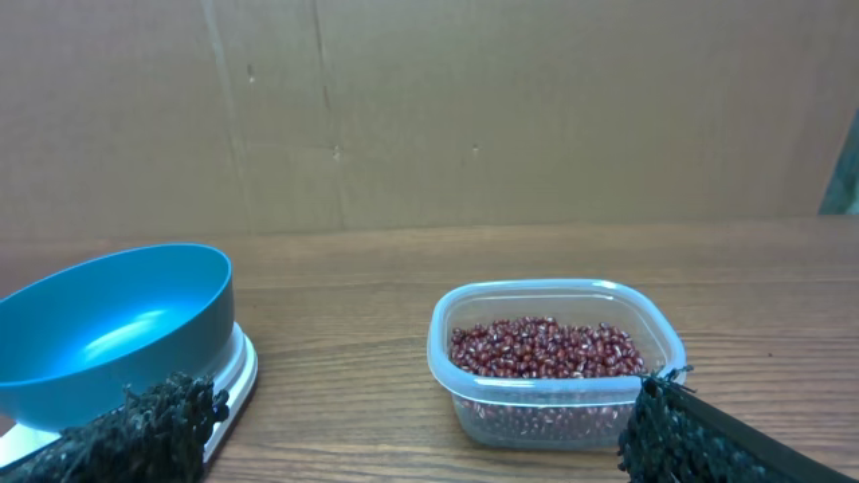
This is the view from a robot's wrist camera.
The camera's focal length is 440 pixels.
If arms enter from the left and right edges of the photo and the nearer arm always does the grasp, should the left arm take the scale at <24, 440>? Answer: yes
Would taping a card over the right half of the image leave the scale at <24, 440> mostly uncovered? Answer: yes
